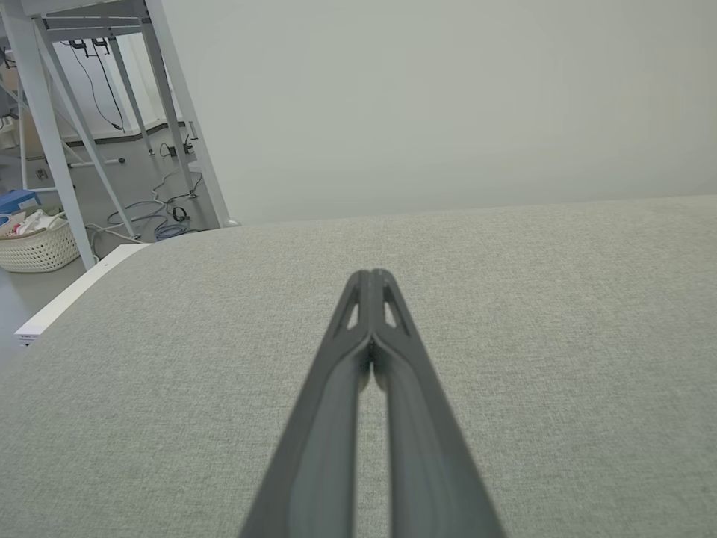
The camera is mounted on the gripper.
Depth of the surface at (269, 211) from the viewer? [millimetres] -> 784
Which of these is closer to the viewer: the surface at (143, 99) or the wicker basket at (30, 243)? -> wicker basket at (30, 243)
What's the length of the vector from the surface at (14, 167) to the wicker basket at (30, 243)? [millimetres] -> 1673
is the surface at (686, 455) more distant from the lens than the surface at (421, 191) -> no
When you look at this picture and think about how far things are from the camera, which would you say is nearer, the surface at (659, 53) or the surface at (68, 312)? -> surface at (68, 312)
